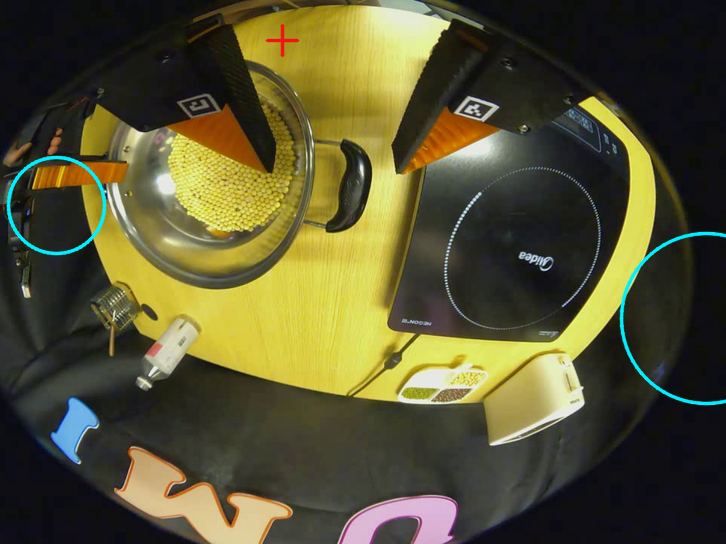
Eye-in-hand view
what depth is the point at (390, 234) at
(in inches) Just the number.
10.0
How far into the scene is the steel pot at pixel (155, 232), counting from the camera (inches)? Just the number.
7.9
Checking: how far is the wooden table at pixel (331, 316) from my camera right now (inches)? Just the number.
13.0
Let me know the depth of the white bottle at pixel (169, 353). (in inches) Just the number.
11.0
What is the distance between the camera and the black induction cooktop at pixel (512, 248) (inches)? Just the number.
8.0
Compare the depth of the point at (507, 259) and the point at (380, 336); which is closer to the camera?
point at (507, 259)
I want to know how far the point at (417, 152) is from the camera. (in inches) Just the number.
4.6
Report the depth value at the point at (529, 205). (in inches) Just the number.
7.0
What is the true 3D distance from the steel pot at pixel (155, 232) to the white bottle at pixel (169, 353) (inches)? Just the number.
9.3
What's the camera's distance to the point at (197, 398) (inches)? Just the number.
14.0
